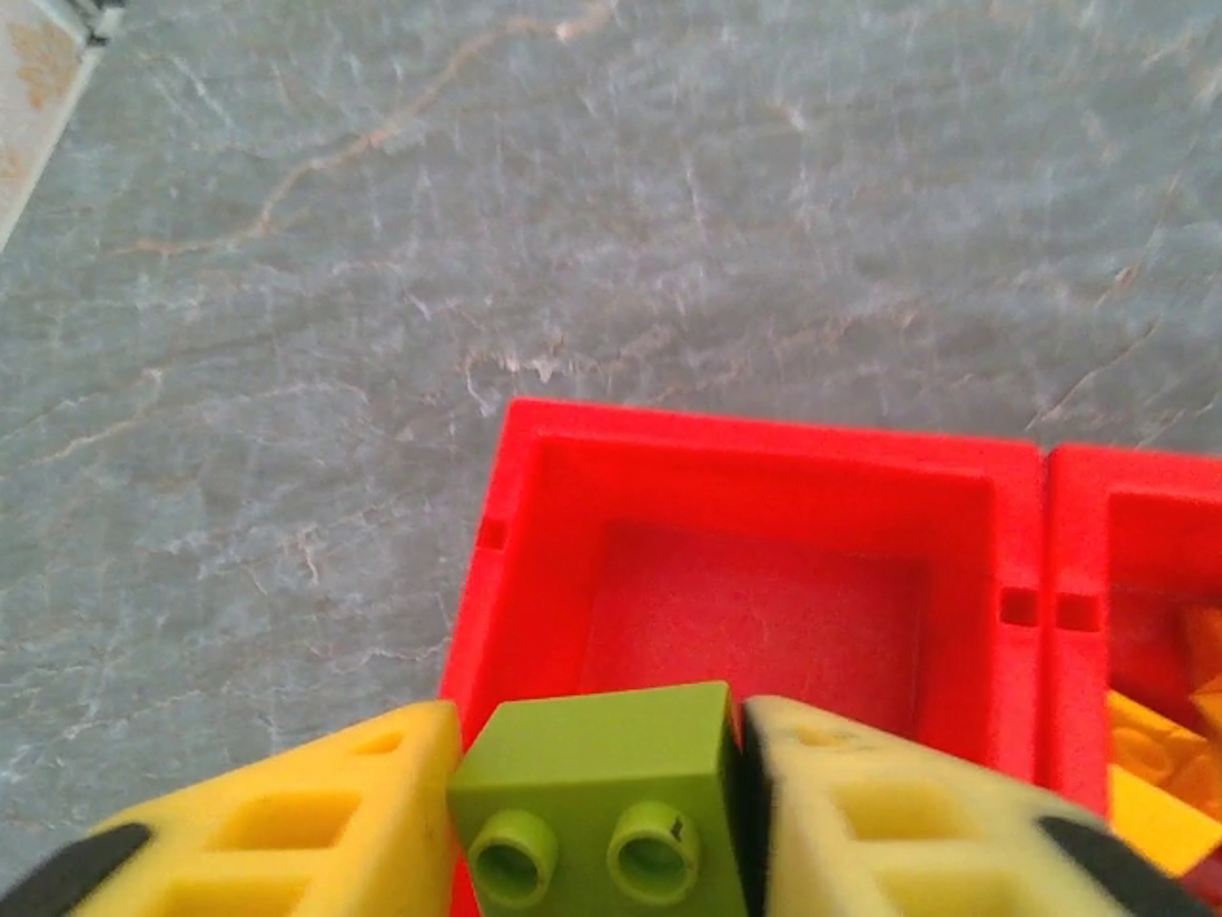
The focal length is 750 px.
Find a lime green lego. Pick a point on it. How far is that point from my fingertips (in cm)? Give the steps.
Where the fingertips would meet: pixel (610, 738), depth ≈ 9.4 cm
Lime green lego: pixel (596, 791), depth ≈ 7.8 cm
Ahead = object depth − fingertip depth = 7.8 − 9.4 = -1.6 cm
Right of the fingertips ≈ -0.2 cm
Down from the fingertips ≈ 0.0 cm
Total distance = √(ahead² + right² + down²) = √((-1.6)² + (-0.2)² + 0.0²) = 1.6 cm
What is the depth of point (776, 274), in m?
0.269
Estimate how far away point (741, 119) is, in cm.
29.4
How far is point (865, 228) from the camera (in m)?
0.267
